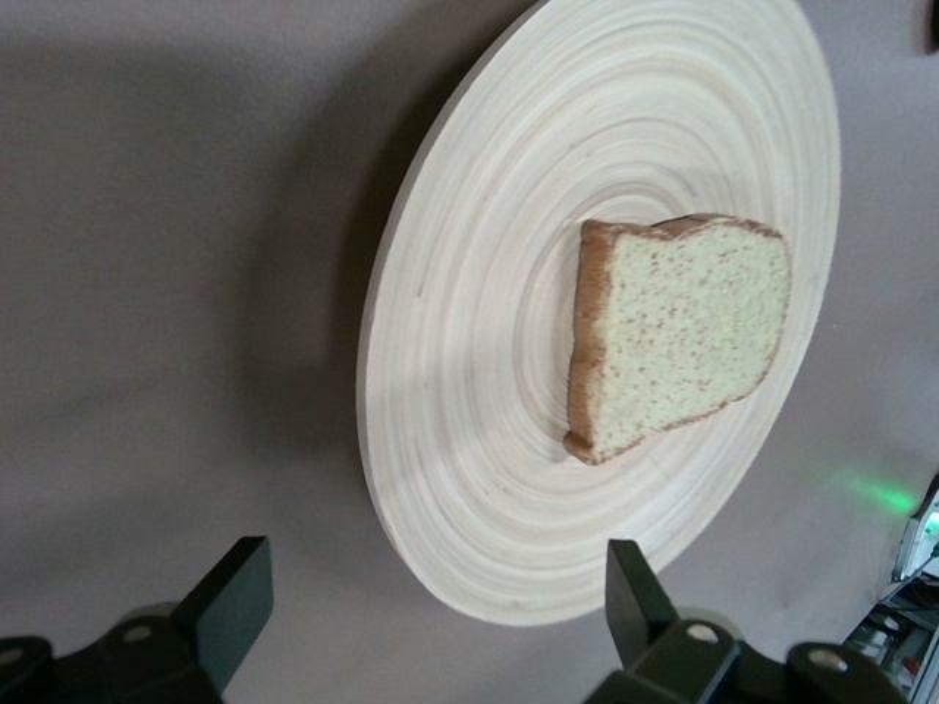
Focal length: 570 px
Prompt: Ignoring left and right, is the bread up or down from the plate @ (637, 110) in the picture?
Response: down

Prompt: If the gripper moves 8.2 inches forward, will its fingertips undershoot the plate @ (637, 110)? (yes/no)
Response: no

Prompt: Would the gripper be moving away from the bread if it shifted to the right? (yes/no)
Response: no

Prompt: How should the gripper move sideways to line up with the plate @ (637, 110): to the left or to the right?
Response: right

